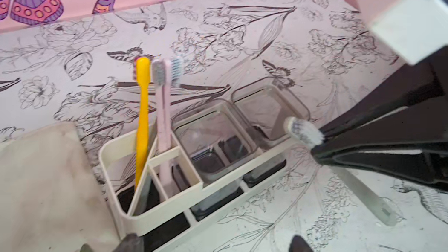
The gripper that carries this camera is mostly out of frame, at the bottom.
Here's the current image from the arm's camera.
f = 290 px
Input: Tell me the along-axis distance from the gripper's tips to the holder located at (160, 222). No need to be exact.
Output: Around 11 cm to go.
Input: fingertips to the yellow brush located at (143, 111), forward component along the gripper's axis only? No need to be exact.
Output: 17 cm along the approach axis.
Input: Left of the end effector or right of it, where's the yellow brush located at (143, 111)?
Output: left
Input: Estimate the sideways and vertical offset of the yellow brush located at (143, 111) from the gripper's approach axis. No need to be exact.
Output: Move the gripper 7 cm left and 5 cm down.
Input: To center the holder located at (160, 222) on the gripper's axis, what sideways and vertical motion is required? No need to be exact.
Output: Aligning the claw with the holder located at (160, 222) in the gripper's own frame takes 5 cm left and 12 cm down.
